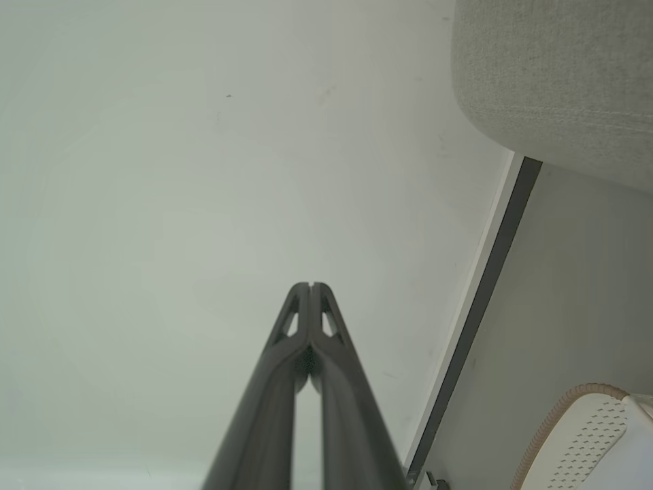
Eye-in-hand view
- i need the depth for the point at (51, 352)
- ~714 mm
- Check which of the point at (406, 217) and the point at (583, 459) is farther from the camera.
- the point at (406, 217)
- From where this photo was taken, how far away is the point at (13, 64)?
- ~504 mm
- Give the depth of the point at (166, 182) relative to the camera.
- ~605 mm
- Could you estimate how far the point at (641, 246) is from the camera?
- ~467 mm
